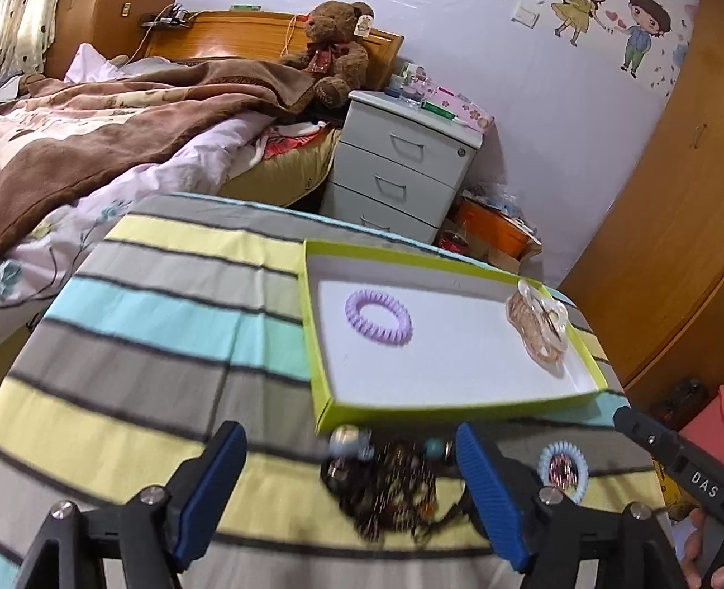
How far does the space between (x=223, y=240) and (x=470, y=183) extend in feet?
4.11

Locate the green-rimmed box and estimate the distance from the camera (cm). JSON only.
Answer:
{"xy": [319, 375], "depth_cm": 18.1}

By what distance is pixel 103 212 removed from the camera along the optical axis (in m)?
0.37

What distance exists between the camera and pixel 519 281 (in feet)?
1.09

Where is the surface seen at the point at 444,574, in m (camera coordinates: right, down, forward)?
(0.047, 0.148, 0.136)

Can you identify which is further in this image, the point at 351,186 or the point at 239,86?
the point at 351,186

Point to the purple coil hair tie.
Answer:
(379,317)

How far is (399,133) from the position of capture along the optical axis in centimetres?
91.1

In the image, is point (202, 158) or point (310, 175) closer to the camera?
point (202, 158)

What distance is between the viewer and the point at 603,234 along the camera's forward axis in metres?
1.11

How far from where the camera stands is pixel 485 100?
3.779ft

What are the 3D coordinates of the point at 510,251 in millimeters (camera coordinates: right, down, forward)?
(555, -171, 1202)

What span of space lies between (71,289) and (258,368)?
0.551 ft

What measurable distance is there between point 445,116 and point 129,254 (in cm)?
110.0

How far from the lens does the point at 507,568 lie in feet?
0.47

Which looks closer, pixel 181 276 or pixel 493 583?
pixel 493 583

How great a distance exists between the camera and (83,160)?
0.41m

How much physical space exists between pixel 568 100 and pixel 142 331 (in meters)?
1.50

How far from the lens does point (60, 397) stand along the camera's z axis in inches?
5.36
